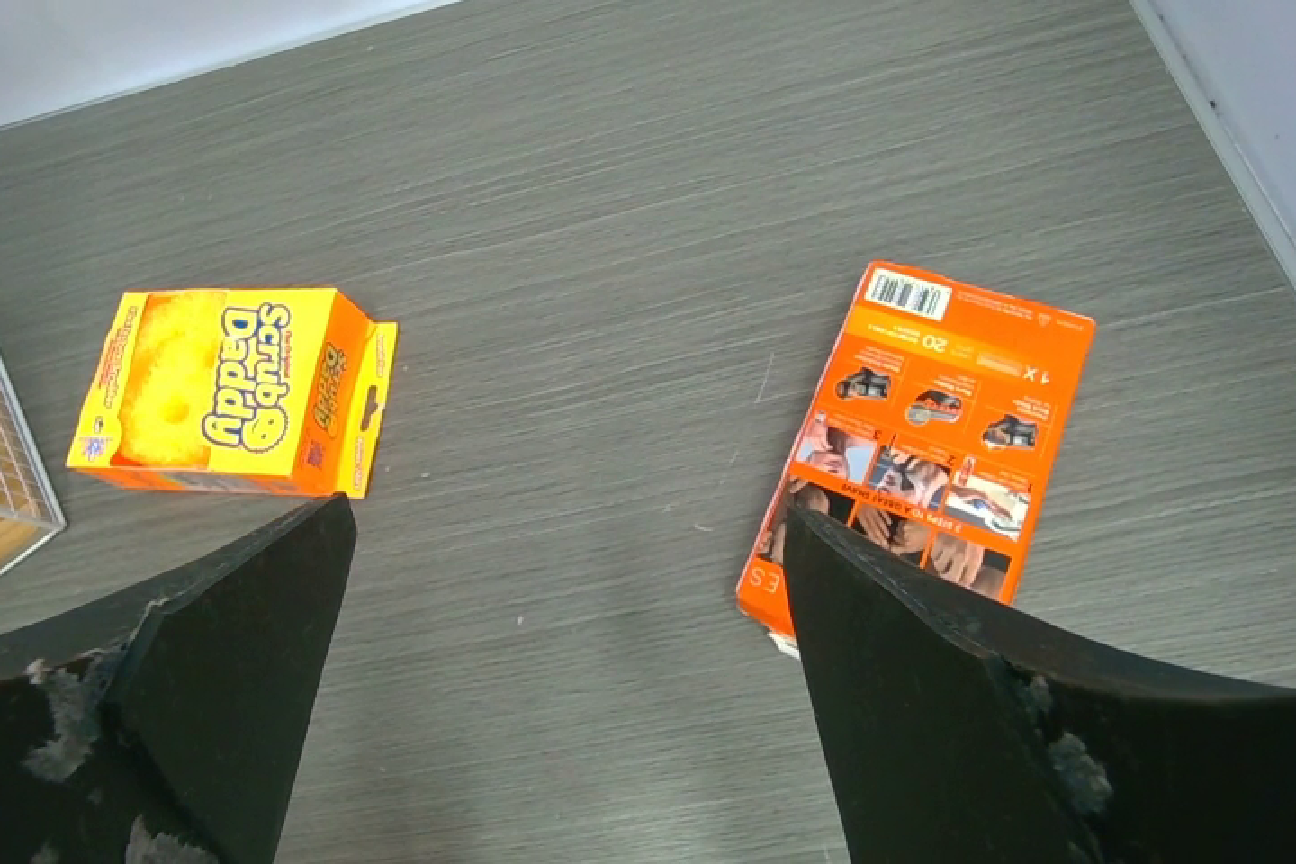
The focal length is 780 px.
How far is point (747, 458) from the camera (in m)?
0.373
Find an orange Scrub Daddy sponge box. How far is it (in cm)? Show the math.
Location: (238, 395)
Endpoints: (92, 382), (385, 395)
Size in pixels = sqrt((385 - 92)^2 + (395 - 382)^2) = 293 px
Physical size: about 15.4 cm
Depth = focal length * physical size / size in pixels = 780 * 15.4 / 293 = 41.0 cm
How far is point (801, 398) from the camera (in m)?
0.378
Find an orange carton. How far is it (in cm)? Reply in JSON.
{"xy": [947, 386], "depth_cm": 34.1}
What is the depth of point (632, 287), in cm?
41.8
